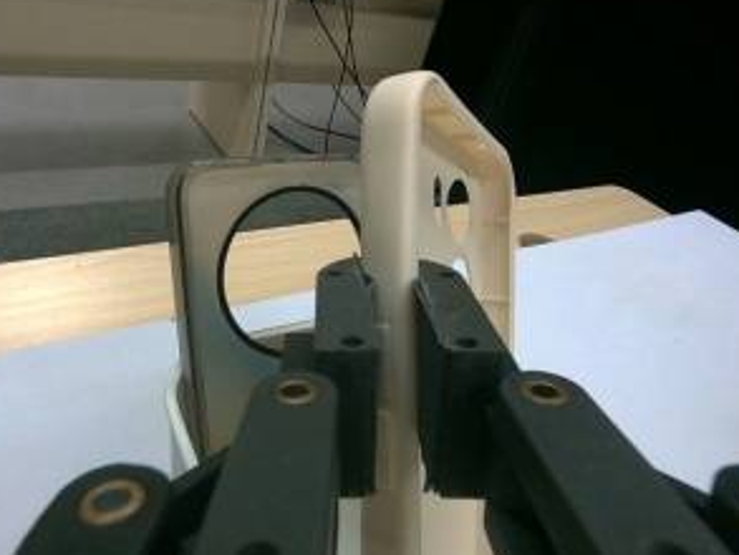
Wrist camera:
Need depth of the point at (167, 76) from the camera. A rough figure will do. Write numbers in words. Answer: fifty-seven inches
What distance separates the point at (220, 417) from the camera? A rough figure will do. Write numbers in words. Answer: six inches
How far is the point at (442, 99) located from the point at (167, 76)? A rough figure will do. Write numbers in words. Answer: fifty-nine inches
